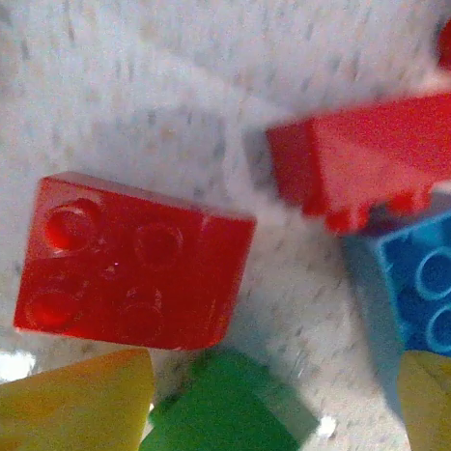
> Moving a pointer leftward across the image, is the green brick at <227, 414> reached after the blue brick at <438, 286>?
yes
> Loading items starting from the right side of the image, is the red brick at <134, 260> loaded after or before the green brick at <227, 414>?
after
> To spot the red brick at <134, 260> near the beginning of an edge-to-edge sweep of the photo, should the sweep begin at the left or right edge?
left
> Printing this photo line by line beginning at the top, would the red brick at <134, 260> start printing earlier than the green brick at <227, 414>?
yes
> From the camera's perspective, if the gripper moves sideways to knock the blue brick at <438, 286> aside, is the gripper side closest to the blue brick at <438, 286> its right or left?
right
